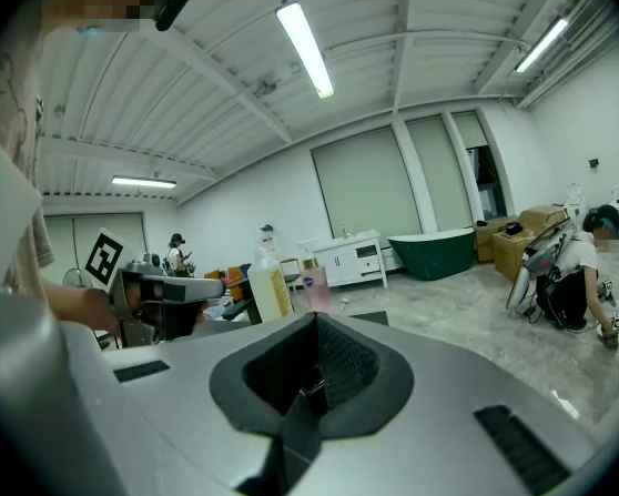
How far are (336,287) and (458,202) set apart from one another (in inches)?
101.08

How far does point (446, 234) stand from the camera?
6.255 ft

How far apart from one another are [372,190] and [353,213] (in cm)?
52.6

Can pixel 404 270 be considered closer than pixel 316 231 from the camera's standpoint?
Yes

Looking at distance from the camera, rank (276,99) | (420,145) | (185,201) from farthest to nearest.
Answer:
(185,201)
(420,145)
(276,99)

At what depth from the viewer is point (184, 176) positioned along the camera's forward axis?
314.7 cm

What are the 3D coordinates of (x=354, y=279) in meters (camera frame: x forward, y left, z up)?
(2.406, -0.655, -0.463)

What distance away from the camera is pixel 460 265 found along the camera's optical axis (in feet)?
5.858

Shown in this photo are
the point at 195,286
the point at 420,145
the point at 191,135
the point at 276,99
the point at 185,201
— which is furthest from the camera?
the point at 185,201

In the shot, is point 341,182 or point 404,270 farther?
point 341,182

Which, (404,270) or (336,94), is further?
(404,270)

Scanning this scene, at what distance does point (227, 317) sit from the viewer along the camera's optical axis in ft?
1.386

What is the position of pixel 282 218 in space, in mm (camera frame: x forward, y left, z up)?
(3169, 526, 572)

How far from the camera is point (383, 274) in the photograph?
88.08 inches

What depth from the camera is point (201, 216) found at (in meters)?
3.860

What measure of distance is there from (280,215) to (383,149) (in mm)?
2278

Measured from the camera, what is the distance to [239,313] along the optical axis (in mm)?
446

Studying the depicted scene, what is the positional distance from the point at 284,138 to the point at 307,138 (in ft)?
1.758

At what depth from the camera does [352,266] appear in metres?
2.386

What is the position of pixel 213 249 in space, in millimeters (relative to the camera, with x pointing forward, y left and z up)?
(3835, 2346, -57)

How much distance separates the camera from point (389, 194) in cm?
258.5

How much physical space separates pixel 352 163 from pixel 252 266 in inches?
113.66

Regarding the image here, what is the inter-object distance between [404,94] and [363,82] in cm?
87.2
